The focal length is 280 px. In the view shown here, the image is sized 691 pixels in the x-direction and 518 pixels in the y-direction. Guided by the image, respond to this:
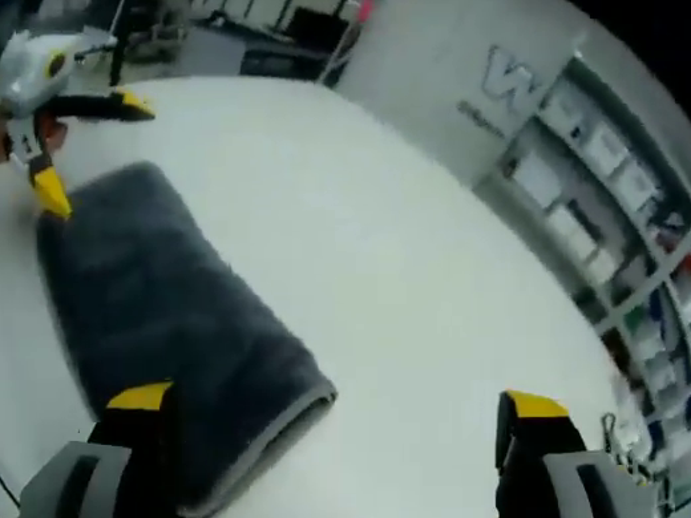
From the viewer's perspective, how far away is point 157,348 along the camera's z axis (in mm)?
162

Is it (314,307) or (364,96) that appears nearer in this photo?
(314,307)

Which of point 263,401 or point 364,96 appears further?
point 364,96

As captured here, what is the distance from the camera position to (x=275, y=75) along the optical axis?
78.24 inches

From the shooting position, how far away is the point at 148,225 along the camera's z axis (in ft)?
0.743

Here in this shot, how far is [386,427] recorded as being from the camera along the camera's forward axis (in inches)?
9.31

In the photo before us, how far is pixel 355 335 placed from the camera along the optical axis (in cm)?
29.5

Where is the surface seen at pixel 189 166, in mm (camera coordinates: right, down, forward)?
(-228, -138, 353)

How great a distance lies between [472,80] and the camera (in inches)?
75.70

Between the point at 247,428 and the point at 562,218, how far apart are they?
2.337m

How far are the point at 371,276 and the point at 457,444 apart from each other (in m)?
0.238

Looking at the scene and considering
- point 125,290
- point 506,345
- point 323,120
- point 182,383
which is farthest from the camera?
point 323,120

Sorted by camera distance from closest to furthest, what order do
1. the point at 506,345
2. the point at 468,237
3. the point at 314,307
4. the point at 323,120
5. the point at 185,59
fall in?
the point at 314,307
the point at 506,345
the point at 468,237
the point at 323,120
the point at 185,59

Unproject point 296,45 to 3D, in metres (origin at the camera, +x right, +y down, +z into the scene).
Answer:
(-0.388, -1.832, 1.875)

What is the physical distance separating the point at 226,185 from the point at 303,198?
0.118 m

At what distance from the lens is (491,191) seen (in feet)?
6.907

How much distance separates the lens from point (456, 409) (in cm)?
28.1

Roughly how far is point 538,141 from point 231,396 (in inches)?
102.32

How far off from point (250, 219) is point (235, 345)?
191 mm

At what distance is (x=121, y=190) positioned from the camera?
23.3 centimetres

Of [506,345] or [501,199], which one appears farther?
[501,199]

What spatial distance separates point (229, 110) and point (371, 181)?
0.356m

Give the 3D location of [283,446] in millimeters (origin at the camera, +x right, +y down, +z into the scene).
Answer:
(-49, 153, 188)
